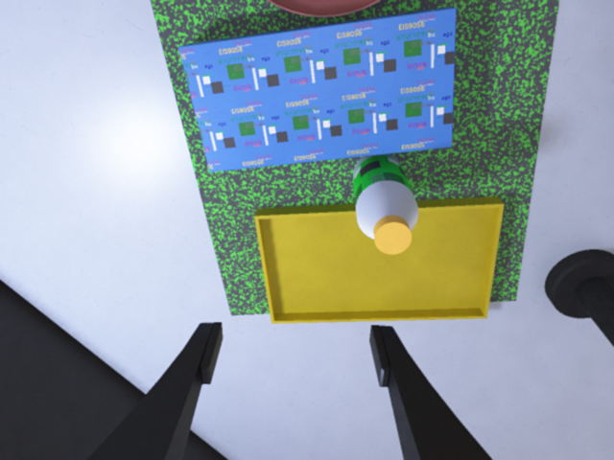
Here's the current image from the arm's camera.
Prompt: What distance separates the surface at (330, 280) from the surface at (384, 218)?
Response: 0.20 metres

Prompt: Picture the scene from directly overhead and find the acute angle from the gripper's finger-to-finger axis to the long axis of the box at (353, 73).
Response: 9°

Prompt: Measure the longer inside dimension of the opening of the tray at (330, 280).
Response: 0.27 metres

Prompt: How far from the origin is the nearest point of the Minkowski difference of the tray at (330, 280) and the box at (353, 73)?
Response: 0.06 metres

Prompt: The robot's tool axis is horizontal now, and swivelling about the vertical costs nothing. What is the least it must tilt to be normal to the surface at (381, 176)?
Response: 0°

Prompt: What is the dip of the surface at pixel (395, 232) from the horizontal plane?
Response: 0°

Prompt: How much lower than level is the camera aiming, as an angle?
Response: 61°

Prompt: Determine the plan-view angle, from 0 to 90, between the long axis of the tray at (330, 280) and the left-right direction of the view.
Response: 5°

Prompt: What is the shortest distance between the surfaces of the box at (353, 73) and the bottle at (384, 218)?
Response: 0.01 metres

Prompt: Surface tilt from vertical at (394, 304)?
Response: 90°

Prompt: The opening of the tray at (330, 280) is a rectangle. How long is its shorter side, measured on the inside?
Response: 0.15 metres

